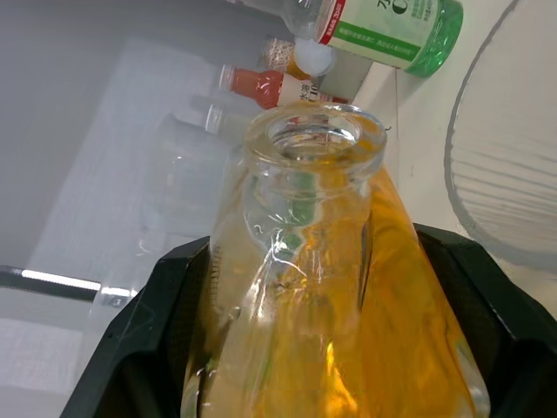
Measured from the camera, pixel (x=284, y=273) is 8 centimeters away.
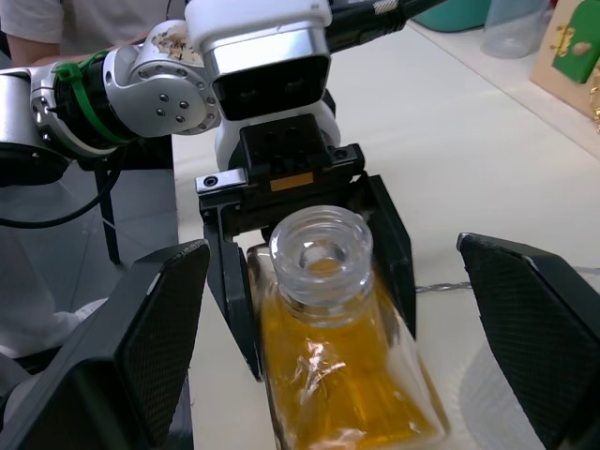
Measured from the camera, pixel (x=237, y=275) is 14 centimeters away.
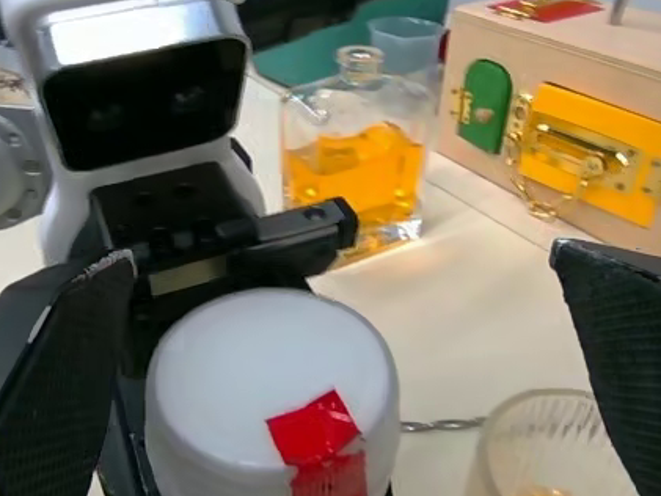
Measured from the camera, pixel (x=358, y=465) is 9 centimeters away.
